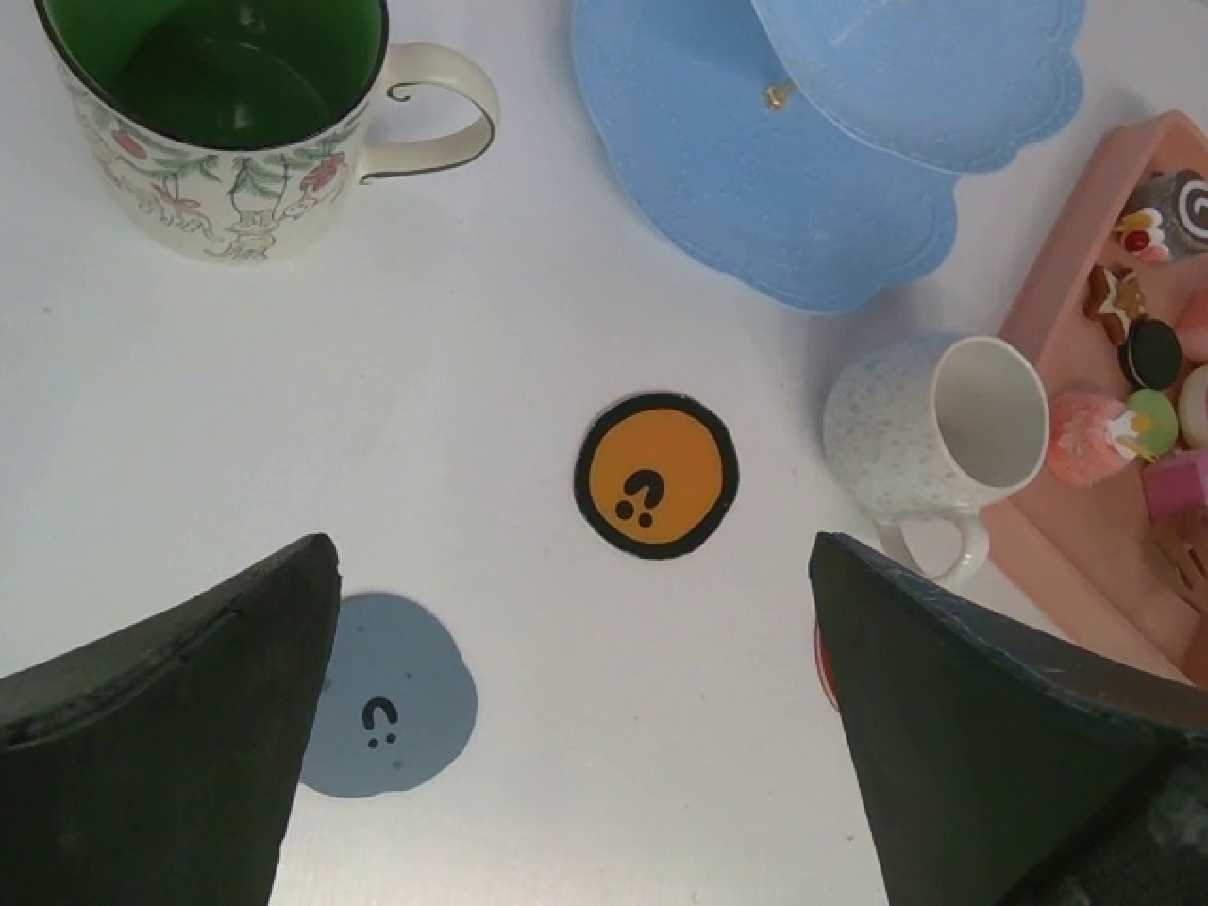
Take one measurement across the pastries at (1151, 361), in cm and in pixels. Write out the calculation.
Actual size ≈ 4.5 cm
Opposite edges: (1151, 319), (1151, 387)
Size in the image = 387 − 319 = 68 px
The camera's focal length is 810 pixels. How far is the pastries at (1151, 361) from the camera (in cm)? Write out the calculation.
Distance from the camera = focal length × actual size ÷ size in the image = 810 × 4.5 ÷ 68 = 53.6 cm
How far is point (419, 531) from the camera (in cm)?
36.0
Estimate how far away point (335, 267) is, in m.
0.36
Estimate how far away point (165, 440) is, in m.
0.33
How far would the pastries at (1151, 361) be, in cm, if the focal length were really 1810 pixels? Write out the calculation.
Distance from the camera = focal length × actual size ÷ size in the image = 1810 × 4.5 ÷ 68 = 119.8 cm
